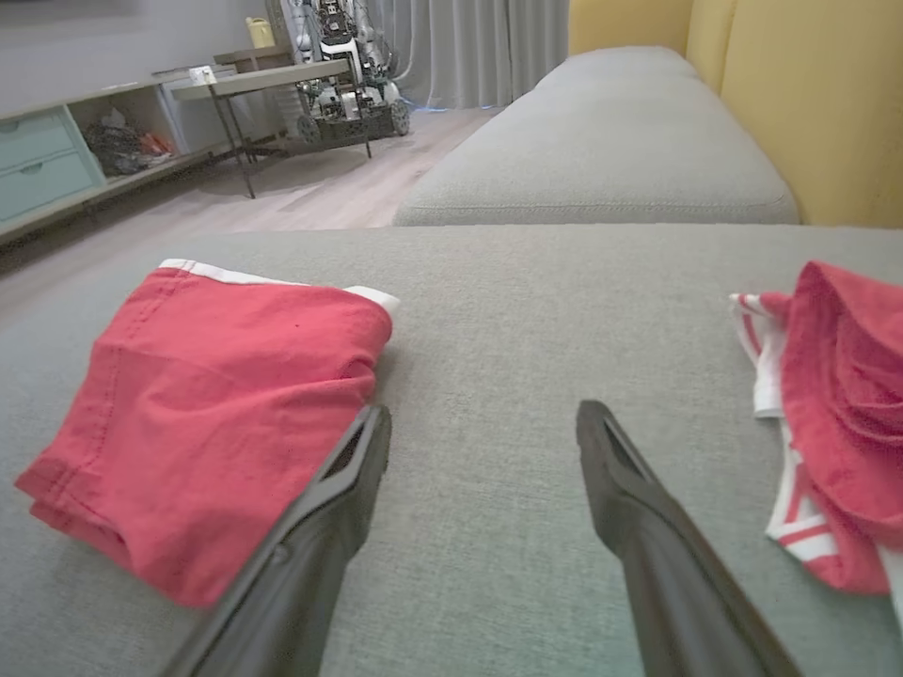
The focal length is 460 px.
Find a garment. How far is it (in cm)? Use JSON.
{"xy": [222, 396], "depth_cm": 20.9}
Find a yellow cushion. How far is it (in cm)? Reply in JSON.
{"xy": [899, 97], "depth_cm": 41.9}
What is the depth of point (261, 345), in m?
0.22
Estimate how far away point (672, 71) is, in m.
1.31
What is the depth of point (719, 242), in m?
0.35
